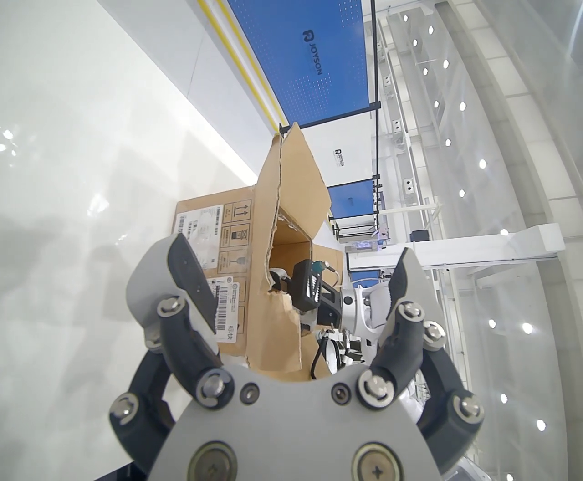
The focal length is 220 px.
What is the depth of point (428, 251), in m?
6.40
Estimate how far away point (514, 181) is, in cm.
600.2
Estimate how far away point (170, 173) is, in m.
0.37
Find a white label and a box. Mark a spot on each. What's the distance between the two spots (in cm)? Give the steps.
White label: pixel (223, 288), depth ≈ 28.9 cm
Box: pixel (239, 232), depth ≈ 30.0 cm
Offset in the image plane ≈ 7.7 cm
Depth offset = 30.0 − 28.9 = 1.1 cm
Total distance = √(offset in the image plane² + depth offset²) = √(7.7² + 1.1²) = 7.8 cm
